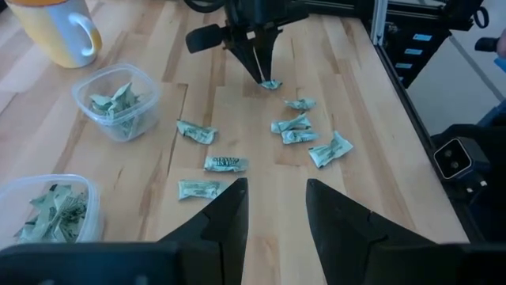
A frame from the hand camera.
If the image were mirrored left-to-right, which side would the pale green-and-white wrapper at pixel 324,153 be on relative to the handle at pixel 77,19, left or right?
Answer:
left
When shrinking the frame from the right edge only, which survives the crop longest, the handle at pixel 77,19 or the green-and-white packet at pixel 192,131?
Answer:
the handle
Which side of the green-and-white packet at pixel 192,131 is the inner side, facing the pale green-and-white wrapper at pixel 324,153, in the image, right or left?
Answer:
right
